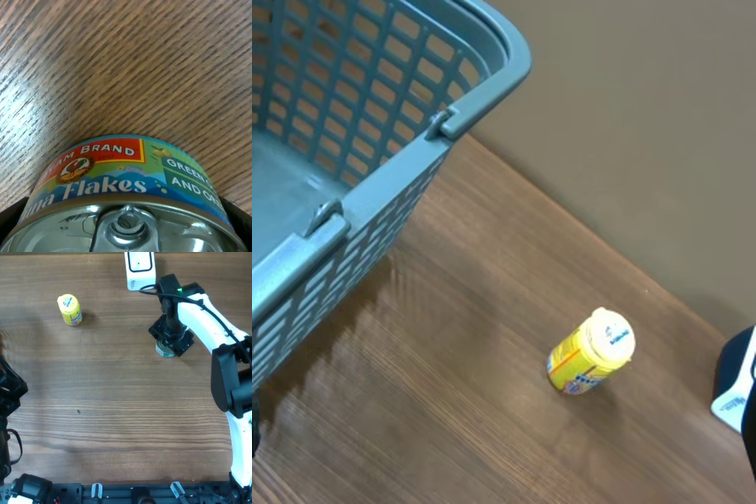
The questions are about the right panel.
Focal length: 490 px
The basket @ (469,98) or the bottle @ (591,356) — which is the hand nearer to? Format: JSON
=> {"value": "basket"}
